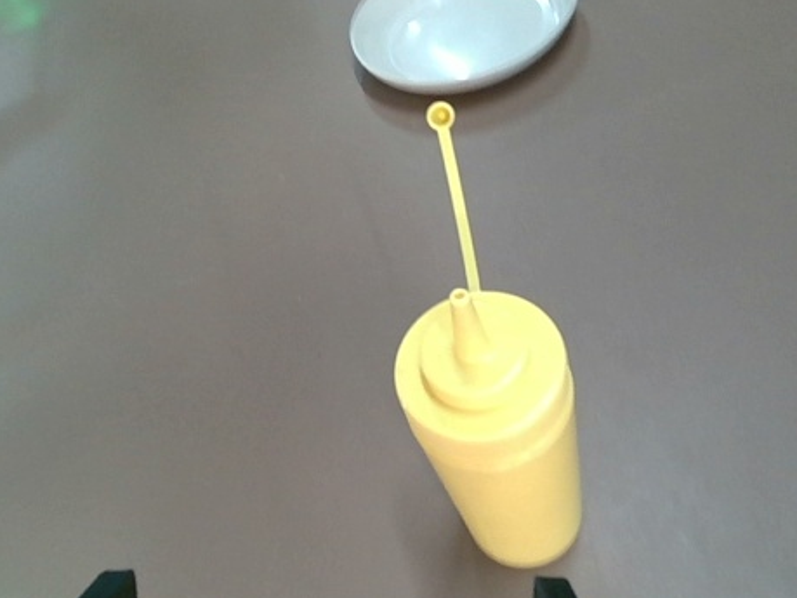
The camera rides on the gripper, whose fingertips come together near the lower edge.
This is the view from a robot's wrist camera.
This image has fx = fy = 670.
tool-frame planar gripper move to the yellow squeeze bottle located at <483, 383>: right: 43 mm and up: 42 mm
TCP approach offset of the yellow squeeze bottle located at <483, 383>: 57 mm
